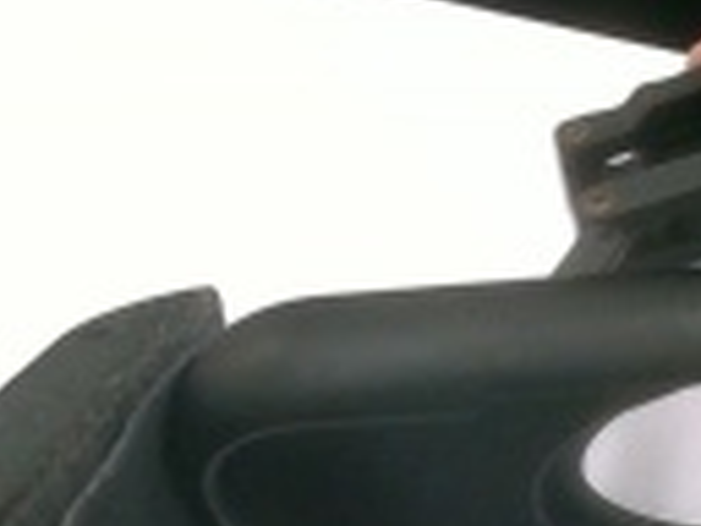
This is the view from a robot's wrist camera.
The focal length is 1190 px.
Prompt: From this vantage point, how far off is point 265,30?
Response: 20.1 inches

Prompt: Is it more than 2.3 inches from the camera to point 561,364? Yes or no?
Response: yes

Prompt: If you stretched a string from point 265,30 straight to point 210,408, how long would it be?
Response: 17.2 inches

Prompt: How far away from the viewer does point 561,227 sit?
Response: 16.2 inches

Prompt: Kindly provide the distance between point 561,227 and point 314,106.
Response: 4.4 inches

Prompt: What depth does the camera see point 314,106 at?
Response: 18.3 inches

